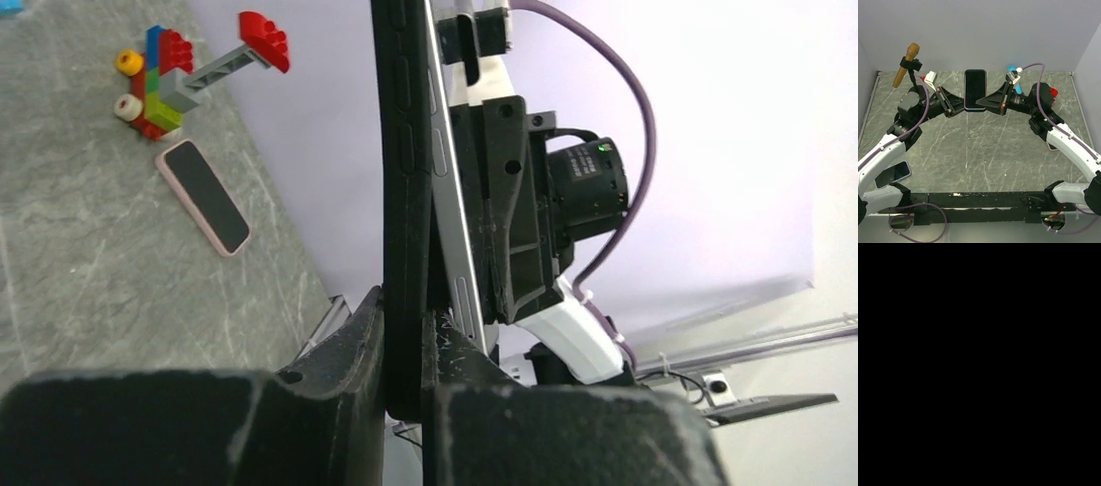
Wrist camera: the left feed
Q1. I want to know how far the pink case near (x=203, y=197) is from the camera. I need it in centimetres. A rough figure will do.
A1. 55

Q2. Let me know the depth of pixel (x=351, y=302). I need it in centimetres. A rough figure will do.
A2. 87

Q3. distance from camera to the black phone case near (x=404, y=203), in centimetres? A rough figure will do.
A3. 11

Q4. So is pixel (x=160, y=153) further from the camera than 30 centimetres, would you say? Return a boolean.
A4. True

